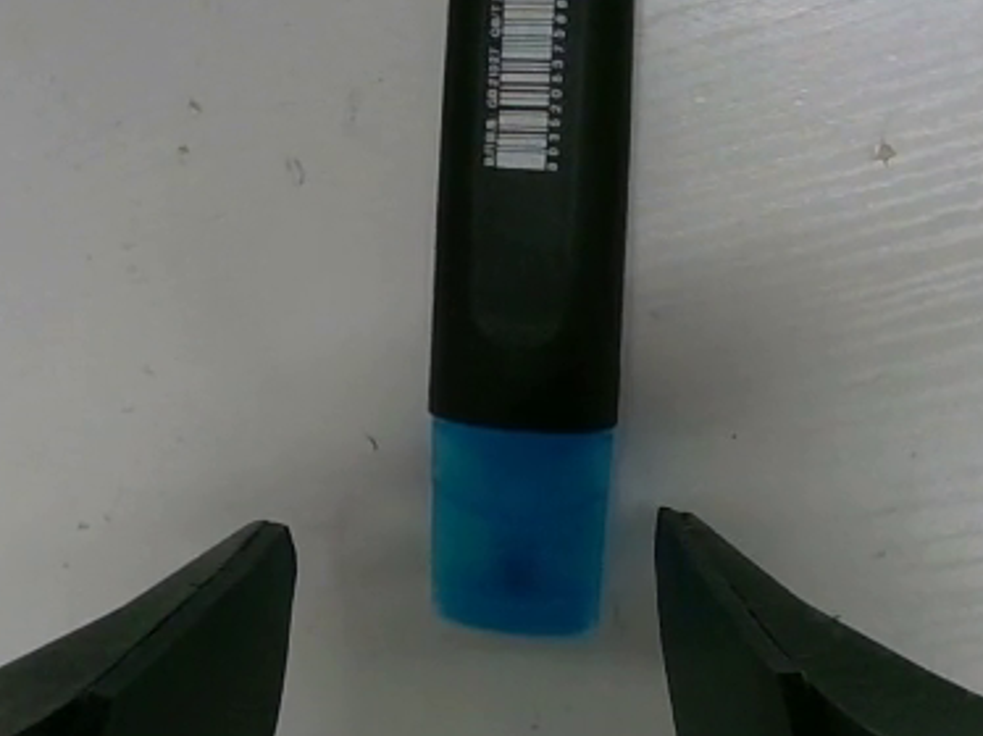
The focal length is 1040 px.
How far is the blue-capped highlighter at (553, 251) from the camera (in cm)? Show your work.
True size ~ 2.6 cm
Opposite edges: (436, 246), (623, 254)
Size in the image = sqrt((623 - 436)**2 + (254 - 246)**2) = 187 px
Depth = focal length * true size / size in the image = 1040 * 2.6 / 187 = 14.5 cm
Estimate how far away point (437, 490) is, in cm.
15.5
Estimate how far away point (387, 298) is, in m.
0.161
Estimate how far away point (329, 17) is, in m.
0.152
